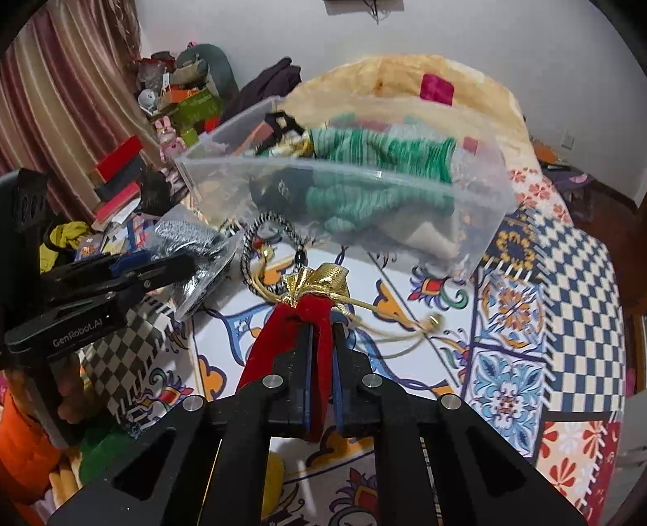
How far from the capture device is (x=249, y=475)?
39mm

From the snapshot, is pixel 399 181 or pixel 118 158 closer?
pixel 399 181

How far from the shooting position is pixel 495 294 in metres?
0.152

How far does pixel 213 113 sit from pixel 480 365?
1825mm

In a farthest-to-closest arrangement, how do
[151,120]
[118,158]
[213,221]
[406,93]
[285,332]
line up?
[151,120]
[118,158]
[406,93]
[213,221]
[285,332]

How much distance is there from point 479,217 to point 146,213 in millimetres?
803

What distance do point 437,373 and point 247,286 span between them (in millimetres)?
146

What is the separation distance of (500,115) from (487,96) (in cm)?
6.1

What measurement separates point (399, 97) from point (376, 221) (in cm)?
54.1

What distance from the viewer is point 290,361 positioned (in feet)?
0.279

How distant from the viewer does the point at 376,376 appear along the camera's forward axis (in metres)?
0.077

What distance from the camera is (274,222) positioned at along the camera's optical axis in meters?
0.210

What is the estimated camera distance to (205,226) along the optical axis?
0.180m

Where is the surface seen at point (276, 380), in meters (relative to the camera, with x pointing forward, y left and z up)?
(0.074, 0.015, -0.037)

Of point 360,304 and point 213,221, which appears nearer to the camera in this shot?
point 360,304

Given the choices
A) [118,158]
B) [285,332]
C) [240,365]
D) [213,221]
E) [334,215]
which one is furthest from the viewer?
[118,158]

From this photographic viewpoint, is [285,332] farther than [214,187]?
No

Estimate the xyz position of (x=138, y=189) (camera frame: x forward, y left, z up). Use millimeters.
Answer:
(750, 698, 284)

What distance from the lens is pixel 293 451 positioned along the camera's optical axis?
112mm

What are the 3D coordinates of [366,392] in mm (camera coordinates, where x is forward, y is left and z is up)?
(70, -13, -40)

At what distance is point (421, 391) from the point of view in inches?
4.89

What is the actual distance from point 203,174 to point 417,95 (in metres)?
0.568

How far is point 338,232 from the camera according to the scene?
187mm
